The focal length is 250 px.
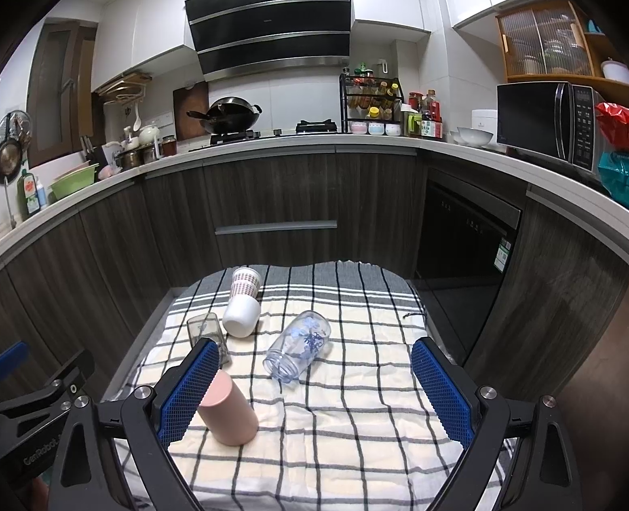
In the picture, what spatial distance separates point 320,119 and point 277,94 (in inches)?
12.50

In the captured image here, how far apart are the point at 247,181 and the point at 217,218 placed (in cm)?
23.9

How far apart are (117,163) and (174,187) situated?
2.490ft

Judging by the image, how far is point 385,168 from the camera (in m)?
1.00

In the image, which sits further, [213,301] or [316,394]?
[213,301]

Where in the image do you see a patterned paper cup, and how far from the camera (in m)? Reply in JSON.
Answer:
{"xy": [243, 284], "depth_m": 0.516}

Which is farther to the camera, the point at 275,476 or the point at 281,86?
the point at 281,86

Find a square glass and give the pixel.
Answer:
(207, 334)

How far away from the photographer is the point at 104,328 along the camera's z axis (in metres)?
0.72

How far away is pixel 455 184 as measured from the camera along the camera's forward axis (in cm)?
73.2

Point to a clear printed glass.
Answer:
(298, 351)

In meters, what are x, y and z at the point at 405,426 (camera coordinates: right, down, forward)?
(0.129, 0.238, 0.272)

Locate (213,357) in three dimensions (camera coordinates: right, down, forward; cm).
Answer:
(-4.6, 4.5, 9.9)

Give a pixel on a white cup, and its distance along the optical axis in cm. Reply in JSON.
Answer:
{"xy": [242, 315], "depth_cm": 43.1}

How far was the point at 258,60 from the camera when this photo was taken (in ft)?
3.60

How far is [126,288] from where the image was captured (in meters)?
0.90

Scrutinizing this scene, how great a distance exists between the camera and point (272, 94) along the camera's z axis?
51.61 inches

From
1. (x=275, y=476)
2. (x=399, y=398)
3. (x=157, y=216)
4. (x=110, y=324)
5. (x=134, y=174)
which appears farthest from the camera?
(x=157, y=216)

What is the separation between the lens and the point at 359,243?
116.7 centimetres

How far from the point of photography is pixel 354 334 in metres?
0.45

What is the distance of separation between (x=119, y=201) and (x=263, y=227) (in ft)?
2.34
